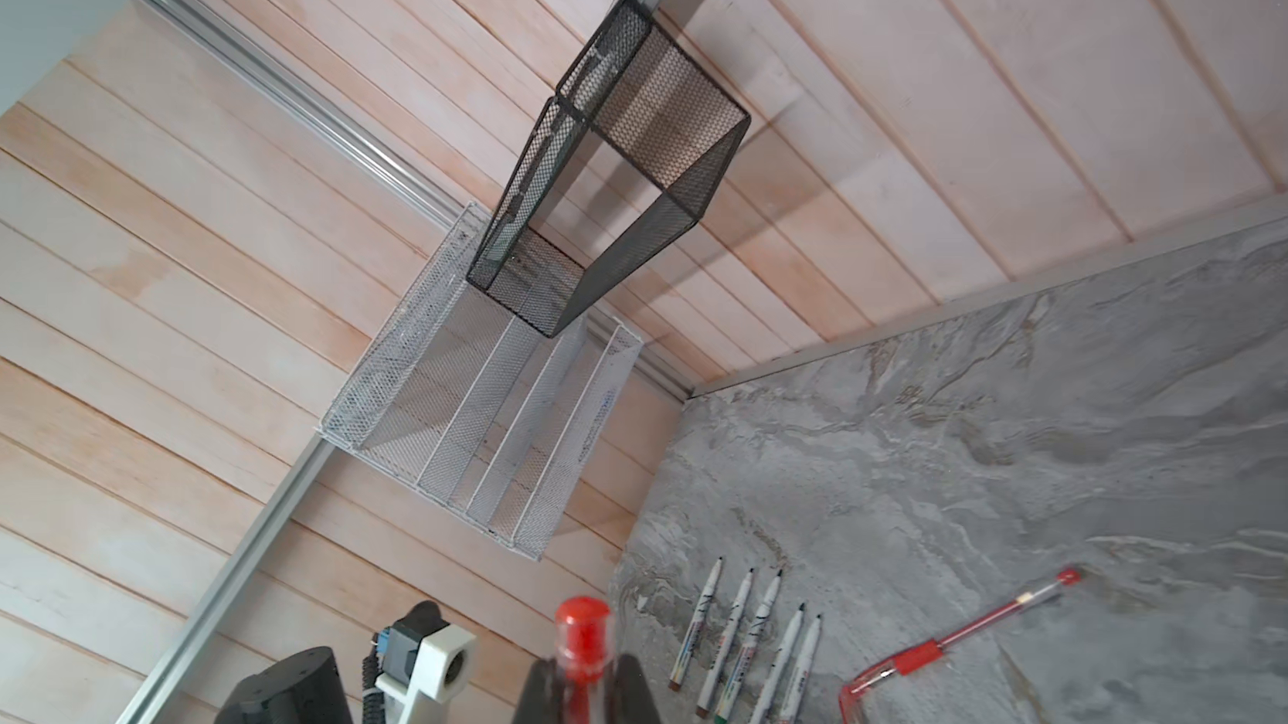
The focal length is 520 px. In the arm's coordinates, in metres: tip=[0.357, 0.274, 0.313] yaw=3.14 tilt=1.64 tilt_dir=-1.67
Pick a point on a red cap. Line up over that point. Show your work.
Red cap: at (582, 620)
Where the gripper would land: below the image
Offset right in the image ≈ 0.011 m
Offset up in the image ≈ 0.001 m
Image right, in the arm's axes = (cos(yaw), sin(yaw)) = (cos(3.14), sin(3.14)) = (-1.000, 0.002)
Image up, in the arm's axes = (-sin(yaw), cos(yaw)) = (-0.002, -1.000)
Move = offset right × image right + offset up × image up = 0.011 × (-1.000, 0.002) + 0.001 × (-0.002, -1.000) = (-0.011, -0.001) m
Target = tip + move = (0.357, 0.274) + (-0.011, -0.001) = (0.346, 0.273) m
Length of the move = √((-0.011)² + (-0.001)²) = 0.011 m
Lined up already (within 0.02 m)? 0.011 < 0.02, so yes
